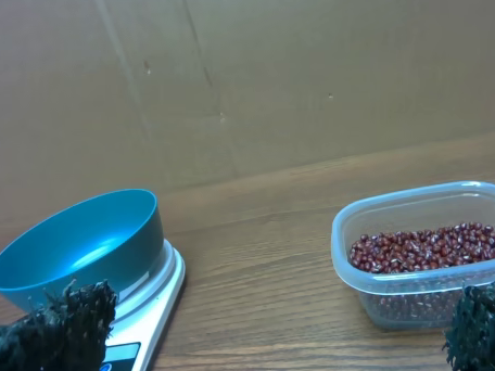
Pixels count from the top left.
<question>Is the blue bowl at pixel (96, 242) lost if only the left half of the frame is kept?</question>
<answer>no</answer>
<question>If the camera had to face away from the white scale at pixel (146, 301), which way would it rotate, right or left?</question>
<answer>right</answer>
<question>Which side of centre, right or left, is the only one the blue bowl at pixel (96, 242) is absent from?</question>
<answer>right</answer>
